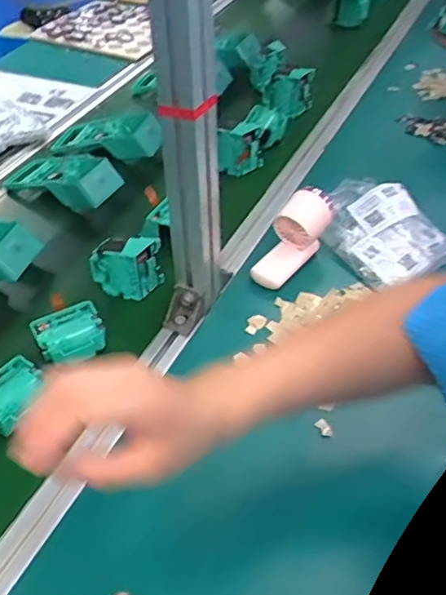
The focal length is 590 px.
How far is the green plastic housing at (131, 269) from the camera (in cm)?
73.3
